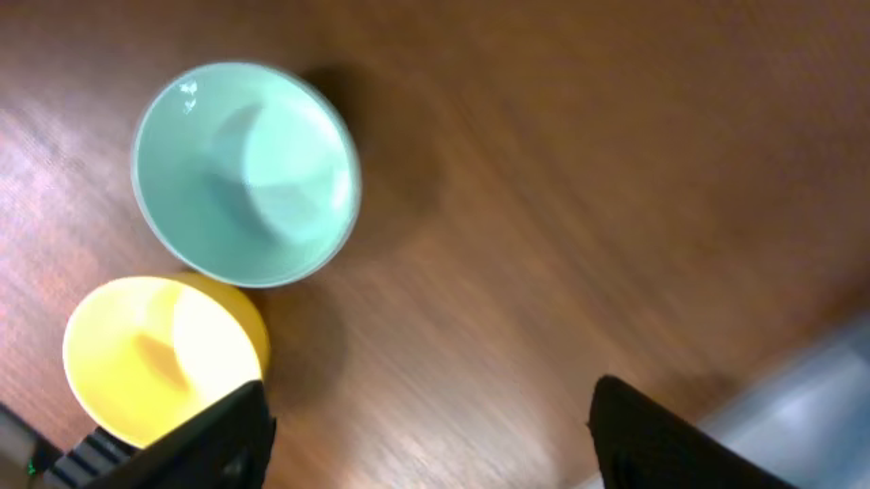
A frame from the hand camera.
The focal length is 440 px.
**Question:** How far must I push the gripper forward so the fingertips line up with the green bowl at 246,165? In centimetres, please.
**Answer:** 20.4cm along the approach axis.

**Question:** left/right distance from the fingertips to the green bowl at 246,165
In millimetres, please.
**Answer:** Roughly 121mm left for the green bowl at 246,165.

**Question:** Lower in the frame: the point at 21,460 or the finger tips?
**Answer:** The point at 21,460 is lower in the frame.

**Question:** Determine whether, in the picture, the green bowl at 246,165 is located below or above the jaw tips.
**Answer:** In the picture, the green bowl at 246,165 is above the jaw tips.

